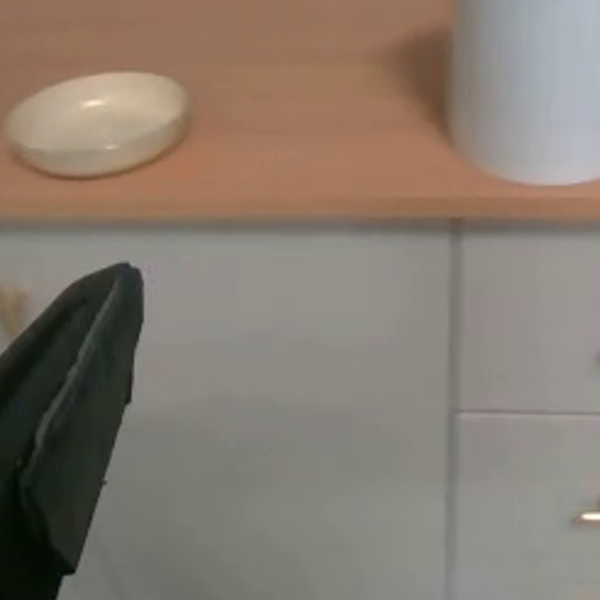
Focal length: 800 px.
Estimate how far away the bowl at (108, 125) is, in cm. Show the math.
Real size ~ 12.7 cm
Opposite edges: (6, 125), (184, 125)
Size in pixels = 184 - 6 = 178 px
Distance from the camera = focal length * real size / size in pixels = 800 * 12.7 / 178 = 57.1 cm
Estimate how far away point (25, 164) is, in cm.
56.9
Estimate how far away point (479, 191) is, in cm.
51.6
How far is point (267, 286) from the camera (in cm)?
57.9
